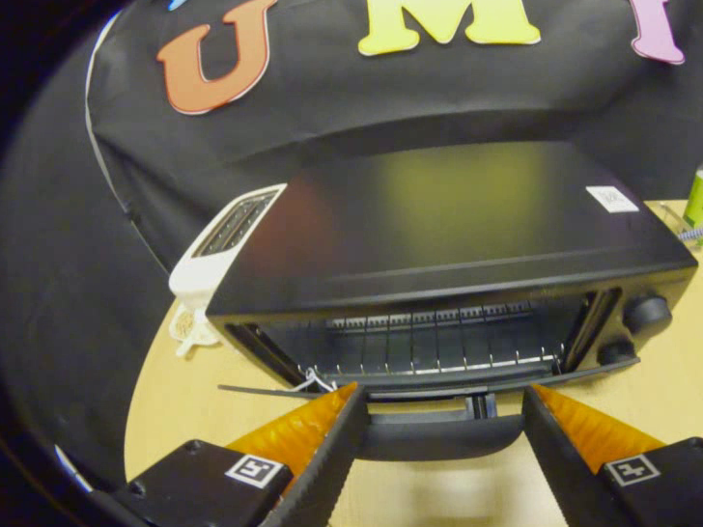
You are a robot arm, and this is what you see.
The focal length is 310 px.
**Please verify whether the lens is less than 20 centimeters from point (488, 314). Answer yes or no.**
no

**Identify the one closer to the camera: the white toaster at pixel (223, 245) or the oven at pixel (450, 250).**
the oven

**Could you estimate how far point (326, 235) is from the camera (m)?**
about 0.217 meters

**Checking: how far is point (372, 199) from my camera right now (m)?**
about 0.241 meters

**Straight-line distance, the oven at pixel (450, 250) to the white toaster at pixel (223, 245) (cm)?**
about 26.1 centimeters

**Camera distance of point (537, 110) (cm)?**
about 44.8 centimeters

